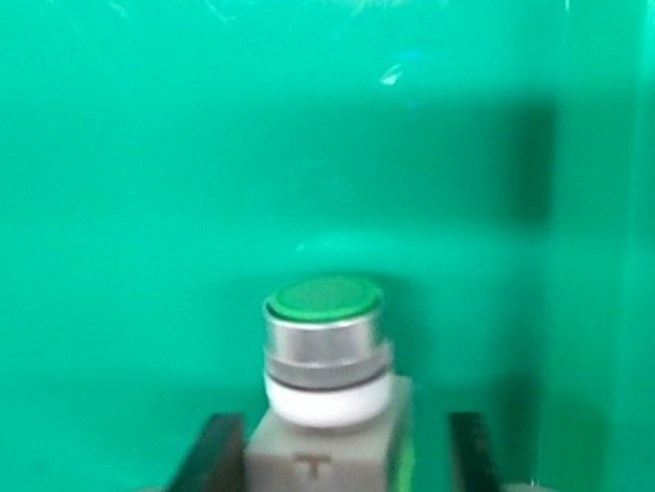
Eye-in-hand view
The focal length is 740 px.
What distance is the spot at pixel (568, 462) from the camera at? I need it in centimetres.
about 17.0 centimetres
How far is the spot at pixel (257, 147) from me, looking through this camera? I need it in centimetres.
about 17.2 centimetres
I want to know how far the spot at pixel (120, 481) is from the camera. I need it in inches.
about 8.1 inches
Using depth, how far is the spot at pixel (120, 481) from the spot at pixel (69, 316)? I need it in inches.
about 1.9 inches
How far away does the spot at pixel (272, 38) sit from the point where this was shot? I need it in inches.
about 6.4 inches
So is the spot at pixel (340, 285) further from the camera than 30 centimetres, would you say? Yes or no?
no
